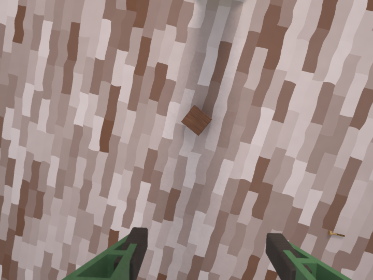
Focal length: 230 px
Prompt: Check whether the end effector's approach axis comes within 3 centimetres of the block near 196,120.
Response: No.

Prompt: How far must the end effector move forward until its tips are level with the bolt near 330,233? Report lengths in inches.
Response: 8.6 inches.

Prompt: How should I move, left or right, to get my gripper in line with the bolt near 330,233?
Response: Right.

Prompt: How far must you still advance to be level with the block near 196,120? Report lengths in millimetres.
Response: 225 millimetres.

